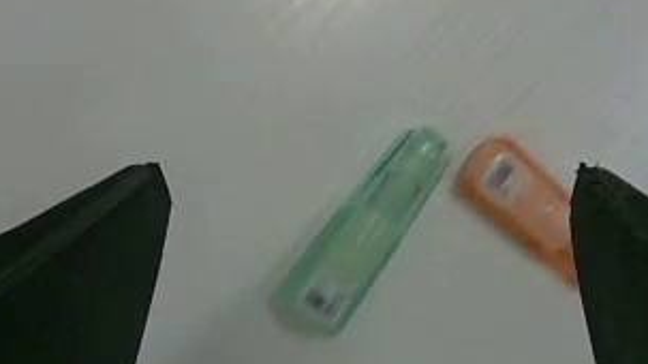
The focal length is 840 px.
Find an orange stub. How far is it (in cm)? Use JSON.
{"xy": [503, 178], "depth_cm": 31.8}
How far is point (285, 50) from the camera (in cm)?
31.4
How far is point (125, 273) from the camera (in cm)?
13.0
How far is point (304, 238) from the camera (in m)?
0.32
